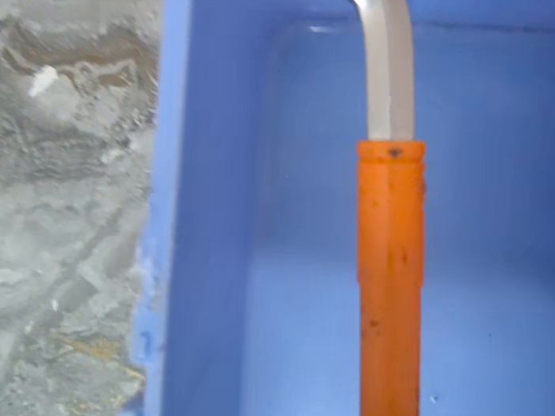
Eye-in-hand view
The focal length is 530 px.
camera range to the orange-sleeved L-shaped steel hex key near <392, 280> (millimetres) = 78
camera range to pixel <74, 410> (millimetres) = 215
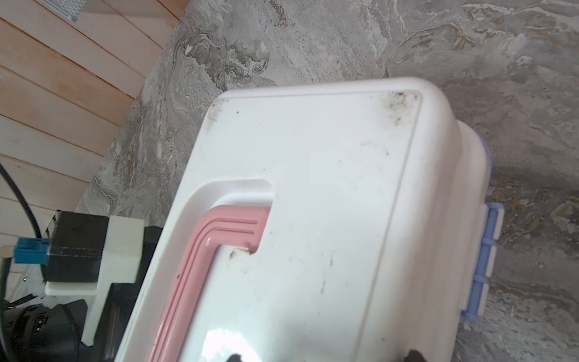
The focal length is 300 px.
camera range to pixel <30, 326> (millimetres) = 228
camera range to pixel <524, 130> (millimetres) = 185
